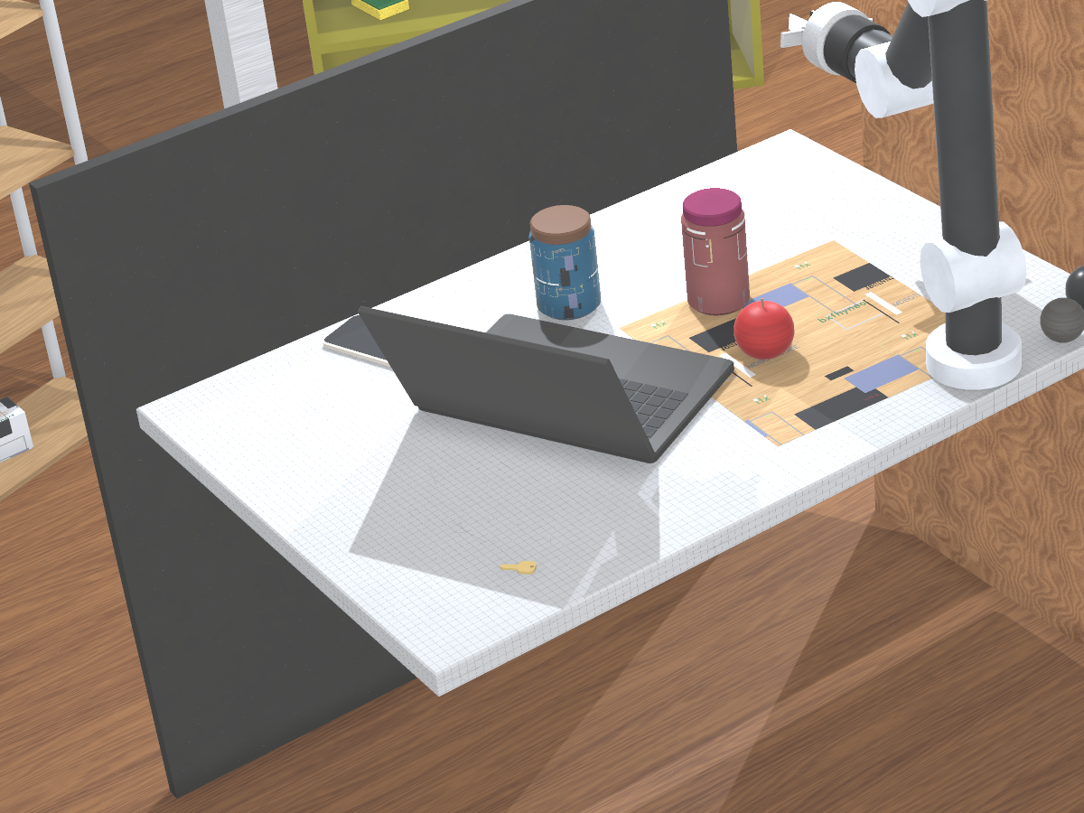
Q1. I'd like the distance from the camera to the jar seen at <714, 251>. Use meters. Use a full sentence.
A1. In this image, the depth of the jar seen at <714, 251> is roughly 3.00 meters.

Q2. I'd like the distance from the camera to the ball seen at <1062, 320>. Use meters. Use a full sentence.
A2. In this image, the depth of the ball seen at <1062, 320> is roughly 2.90 meters.

Q3. I'd like the distance from the camera to the laptop seen at <551, 380>. Use meters. Use a full sentence.
A3. In this image, the depth of the laptop seen at <551, 380> is roughly 2.74 meters.

Q4. I'd like the distance from the camera to the key seen at <521, 567>. Use meters. Use a full sentence.
A4. In this image, the depth of the key seen at <521, 567> is roughly 2.68 meters.

Q5. I'd like the distance from the camera to pixel <995, 47>. Use meters. Use a full sentence.
A5. In this image, the depth of pixel <995, 47> is roughly 3.22 meters.

Q6. I'd like the distance from the camera to pixel <724, 253>. Use meters. Use a full sentence.
A6. In this image, the depth of pixel <724, 253> is roughly 3.00 meters.

